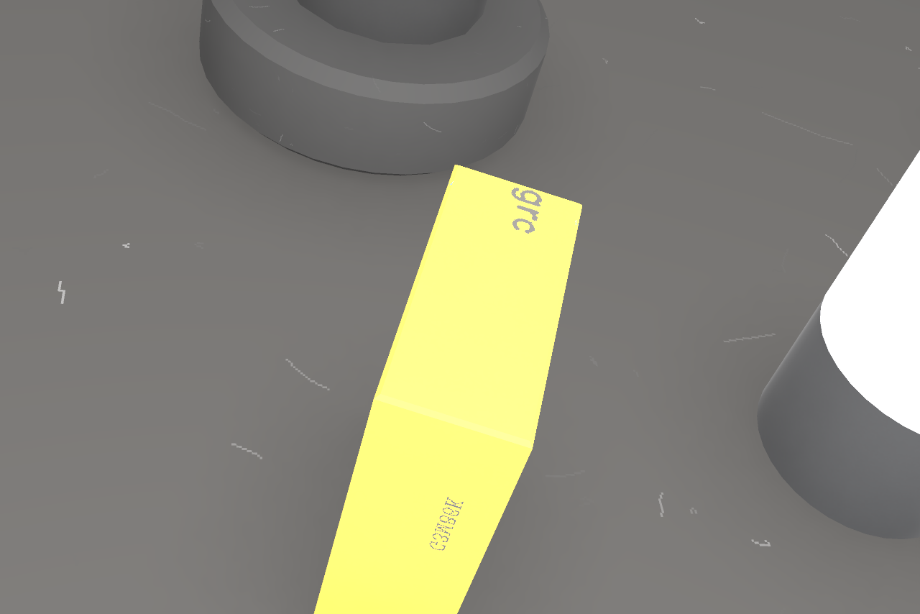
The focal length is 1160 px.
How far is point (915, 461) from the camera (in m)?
0.282
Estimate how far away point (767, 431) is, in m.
0.316
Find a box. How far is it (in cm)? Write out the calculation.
Location: (454, 401)
Endpoints: (378, 387), (535, 431)
Size in pixels = sqrt((535 - 378)^2 + (431 - 387)^2) = 163 px
Real size ≈ 2.7 cm
Distance = focal length * real size / size in pixels = 1160 * 2.7 / 163 = 19.2 cm
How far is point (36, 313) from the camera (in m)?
0.291
